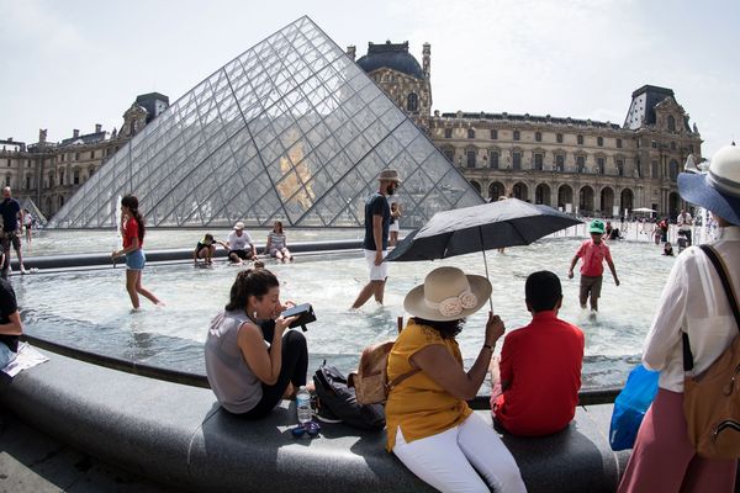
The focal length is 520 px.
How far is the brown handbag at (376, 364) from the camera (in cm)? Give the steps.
Opposite edges: (350, 382), (395, 341)
Physical size ≈ 23.3 cm
Apparent size = √((395 - 350)² + (382 - 341)²) = 61 px
Distance from the camera = focal length · physical size / apparent size = 520 · 23.3 / 61 = 198.6 cm
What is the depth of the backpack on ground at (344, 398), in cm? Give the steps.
Opposite edges: (314, 384), (385, 421)
Physical size ≈ 31.9 cm
Apparent size = √((385 - 314)² + (421 - 384)²) = 80 px
Distance from the camera = focal length · physical size / apparent size = 520 · 31.9 / 80 = 207.3 cm
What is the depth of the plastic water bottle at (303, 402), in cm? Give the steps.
Opposite edges: (301, 386), (305, 423)
Physical size ≈ 15.3 cm
Apparent size = √((305 - 301)² + (423 - 386)²) = 37 px
Distance from the camera = focal length · physical size / apparent size = 520 · 15.3 / 37 = 215.0 cm
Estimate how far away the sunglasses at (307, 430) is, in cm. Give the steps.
Opposite edges: (290, 429), (320, 429)
Physical size ≈ 11.5 cm
Apparent size = 320 - 290 = 30 px
Distance from the camera = focal length · physical size / apparent size = 520 · 11.5 / 30 = 199.3 cm
